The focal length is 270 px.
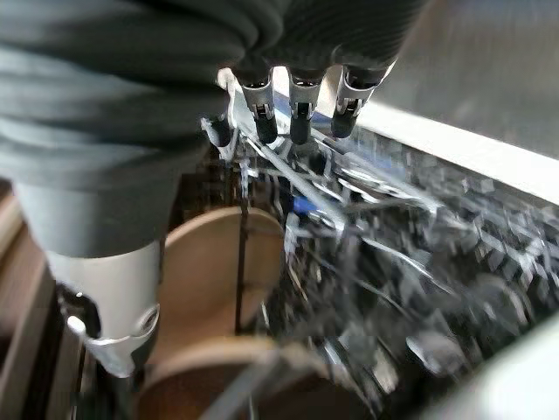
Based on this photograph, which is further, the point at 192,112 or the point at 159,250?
the point at 159,250

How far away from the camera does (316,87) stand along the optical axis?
0.548 ft

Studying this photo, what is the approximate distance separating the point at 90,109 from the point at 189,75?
0.018m

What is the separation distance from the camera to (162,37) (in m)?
0.043

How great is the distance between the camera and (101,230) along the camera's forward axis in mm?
64

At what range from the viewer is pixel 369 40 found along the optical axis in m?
0.069

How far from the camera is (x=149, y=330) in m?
0.092

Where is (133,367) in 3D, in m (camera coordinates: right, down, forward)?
(-0.047, 0.051, 0.098)

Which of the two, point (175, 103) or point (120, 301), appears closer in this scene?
point (175, 103)

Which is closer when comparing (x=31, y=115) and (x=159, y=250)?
(x=31, y=115)

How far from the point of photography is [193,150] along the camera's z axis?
0.063 m

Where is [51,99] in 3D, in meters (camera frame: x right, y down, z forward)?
(-0.035, -0.020, 0.045)

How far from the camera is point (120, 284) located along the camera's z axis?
77 mm

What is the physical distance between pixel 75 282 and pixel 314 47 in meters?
0.086

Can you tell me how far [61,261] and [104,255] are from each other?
0.44 inches

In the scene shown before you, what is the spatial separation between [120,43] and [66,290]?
0.215 feet

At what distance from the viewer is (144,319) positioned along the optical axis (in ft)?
0.288

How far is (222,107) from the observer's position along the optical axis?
0.204 feet

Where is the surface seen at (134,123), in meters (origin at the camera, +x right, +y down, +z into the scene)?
(-0.025, -0.019, 0.052)

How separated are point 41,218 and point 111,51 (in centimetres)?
4.1

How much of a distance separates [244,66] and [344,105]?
65 mm
